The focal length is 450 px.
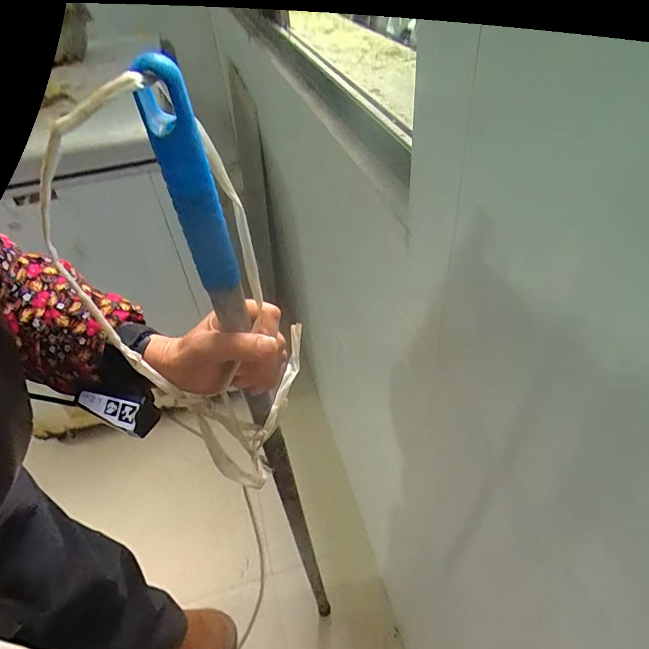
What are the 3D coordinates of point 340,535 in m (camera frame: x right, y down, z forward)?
(0.043, 0.549, 1.162)

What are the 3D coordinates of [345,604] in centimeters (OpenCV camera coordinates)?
(5.1, 66.7, 106.3)

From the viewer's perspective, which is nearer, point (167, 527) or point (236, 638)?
point (236, 638)

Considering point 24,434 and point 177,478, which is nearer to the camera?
point 24,434

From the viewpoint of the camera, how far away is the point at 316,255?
1121mm

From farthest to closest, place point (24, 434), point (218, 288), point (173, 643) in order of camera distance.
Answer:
1. point (173, 643)
2. point (24, 434)
3. point (218, 288)

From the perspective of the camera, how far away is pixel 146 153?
2.921ft

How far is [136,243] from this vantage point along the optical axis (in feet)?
3.66

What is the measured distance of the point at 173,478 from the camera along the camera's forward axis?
140.6cm

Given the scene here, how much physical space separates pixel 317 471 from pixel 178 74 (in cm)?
115.5

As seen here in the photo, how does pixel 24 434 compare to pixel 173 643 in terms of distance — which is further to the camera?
pixel 173 643

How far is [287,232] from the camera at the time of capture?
1.23 m

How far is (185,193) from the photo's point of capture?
0.861ft

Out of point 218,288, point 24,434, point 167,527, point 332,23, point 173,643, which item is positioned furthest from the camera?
point 167,527

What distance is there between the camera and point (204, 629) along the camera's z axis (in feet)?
3.29

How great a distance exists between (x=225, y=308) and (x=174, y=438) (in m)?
1.29

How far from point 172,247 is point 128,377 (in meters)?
0.76

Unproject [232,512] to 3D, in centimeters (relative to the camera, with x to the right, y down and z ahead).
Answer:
(-27.1, 55.2, 131.1)

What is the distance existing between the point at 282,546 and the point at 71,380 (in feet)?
3.10

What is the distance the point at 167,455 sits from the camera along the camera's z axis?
4.747 ft

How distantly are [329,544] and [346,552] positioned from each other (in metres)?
0.05

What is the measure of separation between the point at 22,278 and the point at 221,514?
1.11 metres

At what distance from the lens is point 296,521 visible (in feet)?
2.07
